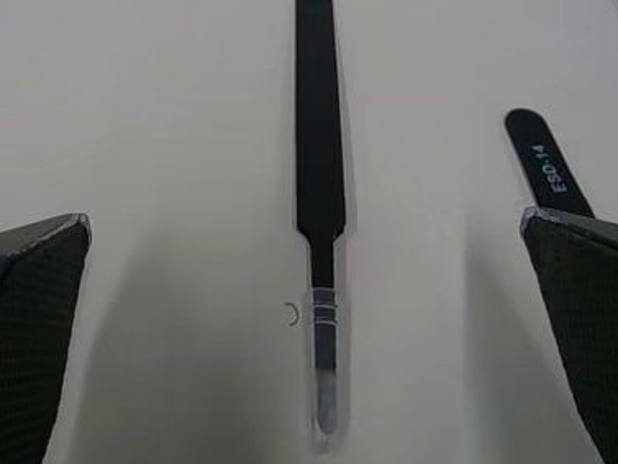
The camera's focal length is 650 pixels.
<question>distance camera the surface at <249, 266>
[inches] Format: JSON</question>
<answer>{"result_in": 4.6}</answer>
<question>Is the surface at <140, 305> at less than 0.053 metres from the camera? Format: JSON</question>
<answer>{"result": false}</answer>
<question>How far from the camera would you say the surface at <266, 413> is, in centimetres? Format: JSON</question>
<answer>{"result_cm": 10.4}</answer>
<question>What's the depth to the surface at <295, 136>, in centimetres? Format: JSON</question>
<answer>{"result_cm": 13.1}</answer>
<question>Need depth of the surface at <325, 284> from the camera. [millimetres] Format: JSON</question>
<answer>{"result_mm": 116}</answer>
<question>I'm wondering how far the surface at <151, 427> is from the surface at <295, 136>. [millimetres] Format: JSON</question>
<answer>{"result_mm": 62}</answer>
